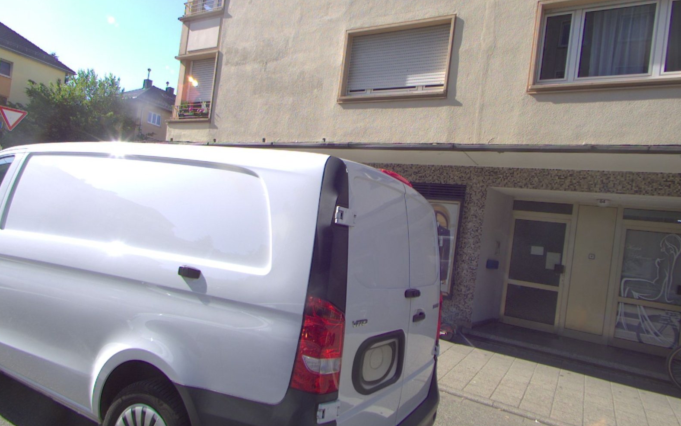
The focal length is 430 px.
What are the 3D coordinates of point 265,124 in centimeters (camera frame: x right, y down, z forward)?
(-177, -199, 1007)

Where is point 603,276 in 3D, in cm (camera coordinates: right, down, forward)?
(464, 108, 760)

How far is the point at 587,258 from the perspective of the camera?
7.74 m

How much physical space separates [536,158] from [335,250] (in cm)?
560

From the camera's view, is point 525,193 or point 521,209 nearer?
point 525,193

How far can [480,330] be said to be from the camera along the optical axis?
746cm

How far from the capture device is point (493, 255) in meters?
7.92

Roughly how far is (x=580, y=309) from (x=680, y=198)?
2.47 m

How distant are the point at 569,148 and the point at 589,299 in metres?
2.71

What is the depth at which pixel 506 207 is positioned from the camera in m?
8.28

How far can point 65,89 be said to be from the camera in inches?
1278

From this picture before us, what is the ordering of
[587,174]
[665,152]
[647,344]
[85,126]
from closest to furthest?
[665,152], [587,174], [647,344], [85,126]

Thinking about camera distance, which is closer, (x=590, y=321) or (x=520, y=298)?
(x=590, y=321)

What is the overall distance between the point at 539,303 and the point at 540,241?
1.12m

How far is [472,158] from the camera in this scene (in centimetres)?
699

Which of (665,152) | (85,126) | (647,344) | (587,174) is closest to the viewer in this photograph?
(665,152)

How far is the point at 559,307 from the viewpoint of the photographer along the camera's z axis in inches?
310

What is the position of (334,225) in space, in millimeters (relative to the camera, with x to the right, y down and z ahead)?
(-26, 50, 1746)

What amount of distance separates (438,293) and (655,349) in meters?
6.62

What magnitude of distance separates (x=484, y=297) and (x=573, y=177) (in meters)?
2.44

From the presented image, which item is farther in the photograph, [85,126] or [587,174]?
[85,126]

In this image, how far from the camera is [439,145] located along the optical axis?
7.90 meters

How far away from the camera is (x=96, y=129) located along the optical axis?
105ft
